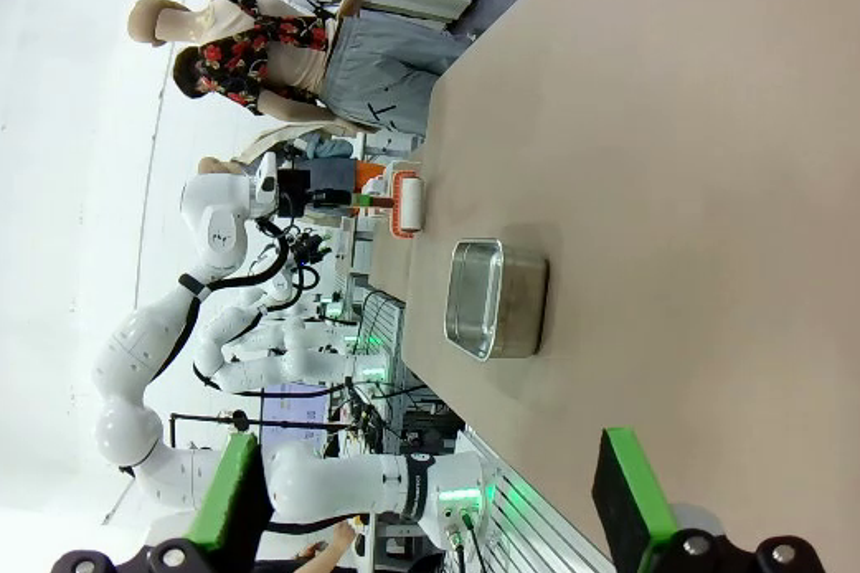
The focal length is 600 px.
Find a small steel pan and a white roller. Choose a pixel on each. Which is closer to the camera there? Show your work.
Small steel pan: pixel (499, 296), depth ≈ 57.8 cm
White roller: pixel (408, 202), depth ≈ 116.1 cm
Depths: 57.8 < 116.1
Closer to the camera: small steel pan
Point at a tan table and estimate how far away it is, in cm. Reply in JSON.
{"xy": [737, 180], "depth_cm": 35.0}
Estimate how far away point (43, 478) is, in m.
4.33
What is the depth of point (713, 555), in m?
0.09
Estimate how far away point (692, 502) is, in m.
0.35
